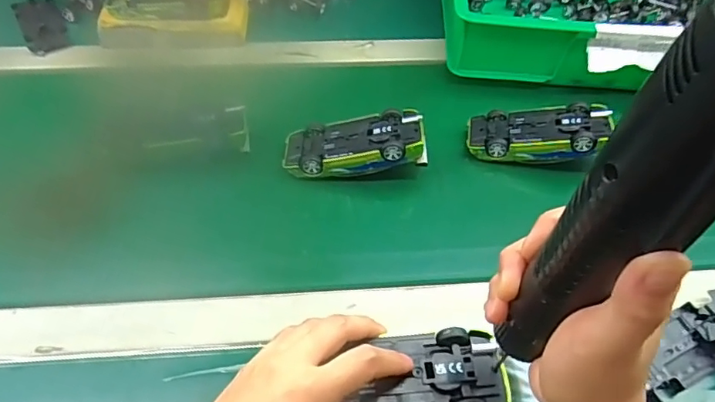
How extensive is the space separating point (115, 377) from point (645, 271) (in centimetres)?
33.2

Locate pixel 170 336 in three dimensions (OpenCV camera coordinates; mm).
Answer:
(-140, 101, 388)

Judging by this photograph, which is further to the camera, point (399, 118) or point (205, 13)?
point (205, 13)

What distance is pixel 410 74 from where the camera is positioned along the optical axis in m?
0.597

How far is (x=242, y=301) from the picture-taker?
0.403 meters

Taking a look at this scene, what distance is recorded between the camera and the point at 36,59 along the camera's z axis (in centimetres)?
57.9

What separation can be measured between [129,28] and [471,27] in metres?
0.388

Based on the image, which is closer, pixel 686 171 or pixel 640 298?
pixel 686 171

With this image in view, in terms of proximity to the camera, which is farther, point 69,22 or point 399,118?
point 69,22

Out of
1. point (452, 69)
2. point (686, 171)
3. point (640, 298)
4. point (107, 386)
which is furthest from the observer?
point (452, 69)

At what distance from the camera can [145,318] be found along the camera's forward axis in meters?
0.385

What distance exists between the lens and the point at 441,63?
60.4 centimetres

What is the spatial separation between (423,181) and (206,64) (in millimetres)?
281

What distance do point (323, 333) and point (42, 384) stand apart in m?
0.207

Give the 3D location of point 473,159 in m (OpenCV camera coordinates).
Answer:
(0.116, -0.042, 0.519)

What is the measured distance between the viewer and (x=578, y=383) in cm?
22.0

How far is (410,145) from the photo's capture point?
458 mm

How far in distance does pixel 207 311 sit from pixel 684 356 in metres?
0.354

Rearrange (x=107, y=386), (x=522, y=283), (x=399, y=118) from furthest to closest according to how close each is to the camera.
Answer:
(x=399, y=118), (x=107, y=386), (x=522, y=283)

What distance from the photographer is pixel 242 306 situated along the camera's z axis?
0.402 metres

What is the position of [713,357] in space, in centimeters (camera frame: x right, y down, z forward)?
(25.7, 11.3, 38.2)

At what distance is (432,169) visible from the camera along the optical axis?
512 mm

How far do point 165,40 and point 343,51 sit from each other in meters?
0.206
